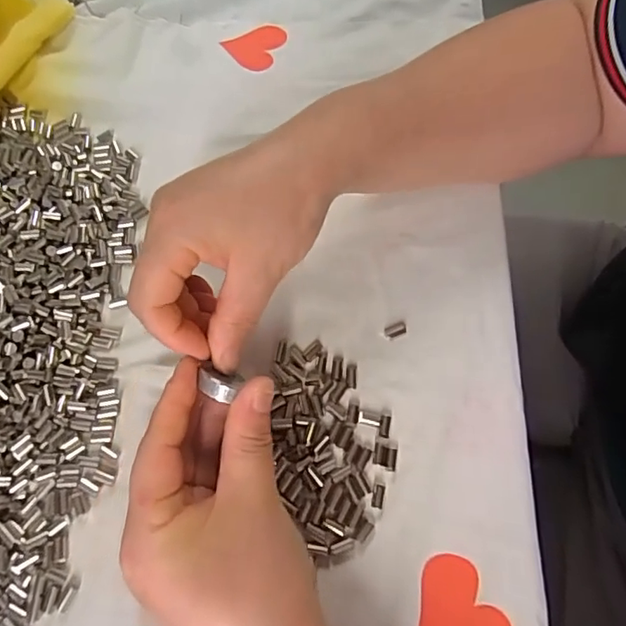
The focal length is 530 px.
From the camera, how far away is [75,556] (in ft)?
0.862

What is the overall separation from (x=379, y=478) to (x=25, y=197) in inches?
10.15

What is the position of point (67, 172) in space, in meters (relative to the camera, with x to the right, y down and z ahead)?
(-0.157, -0.091, 0.308)

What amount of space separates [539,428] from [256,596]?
0.374 metres

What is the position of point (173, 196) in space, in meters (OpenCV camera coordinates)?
(-0.058, -0.049, 0.207)

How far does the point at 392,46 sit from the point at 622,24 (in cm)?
14.2

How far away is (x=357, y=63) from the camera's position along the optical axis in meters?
0.355

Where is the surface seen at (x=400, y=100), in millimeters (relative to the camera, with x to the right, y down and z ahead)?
(40, -101, 240)

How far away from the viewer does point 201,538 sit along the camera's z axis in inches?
8.05

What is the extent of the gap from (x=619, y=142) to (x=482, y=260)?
0.105 m

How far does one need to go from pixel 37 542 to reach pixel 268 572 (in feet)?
0.435

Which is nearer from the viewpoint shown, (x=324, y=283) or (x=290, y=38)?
(x=324, y=283)

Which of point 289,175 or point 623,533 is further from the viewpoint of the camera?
point 623,533

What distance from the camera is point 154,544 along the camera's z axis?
203mm

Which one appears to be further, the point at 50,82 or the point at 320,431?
the point at 50,82

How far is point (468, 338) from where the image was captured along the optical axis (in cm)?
30.2

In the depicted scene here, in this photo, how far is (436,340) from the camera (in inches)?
11.86

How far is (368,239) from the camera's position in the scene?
0.316m

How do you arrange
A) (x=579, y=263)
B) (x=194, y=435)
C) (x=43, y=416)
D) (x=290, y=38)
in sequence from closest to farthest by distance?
(x=194, y=435) < (x=43, y=416) < (x=290, y=38) < (x=579, y=263)

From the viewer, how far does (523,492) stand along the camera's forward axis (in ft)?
0.932

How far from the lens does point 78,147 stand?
323mm

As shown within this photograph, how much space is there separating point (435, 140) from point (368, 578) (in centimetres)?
20.9

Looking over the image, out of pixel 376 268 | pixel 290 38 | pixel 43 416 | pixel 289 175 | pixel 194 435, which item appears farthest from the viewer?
pixel 290 38
